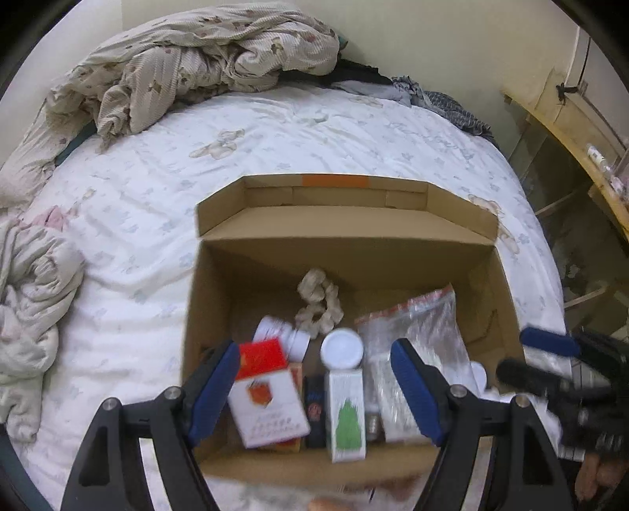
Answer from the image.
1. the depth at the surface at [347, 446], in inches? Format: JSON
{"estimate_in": 5.7}
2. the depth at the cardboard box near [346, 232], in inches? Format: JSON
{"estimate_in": 7.9}
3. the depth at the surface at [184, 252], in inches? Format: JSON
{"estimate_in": 11.4}
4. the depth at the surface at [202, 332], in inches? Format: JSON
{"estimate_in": 6.7}
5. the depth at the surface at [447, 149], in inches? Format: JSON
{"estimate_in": 20.2}
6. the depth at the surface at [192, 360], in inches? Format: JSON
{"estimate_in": 5.8}
